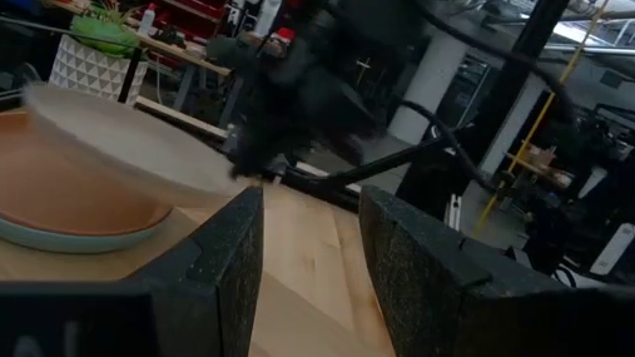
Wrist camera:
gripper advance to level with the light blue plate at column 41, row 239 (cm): 14.8
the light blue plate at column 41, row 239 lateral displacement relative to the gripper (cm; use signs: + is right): -18.1
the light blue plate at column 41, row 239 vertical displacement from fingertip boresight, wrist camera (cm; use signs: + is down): +11.2
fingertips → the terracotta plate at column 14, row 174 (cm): 35.2
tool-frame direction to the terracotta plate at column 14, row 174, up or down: down
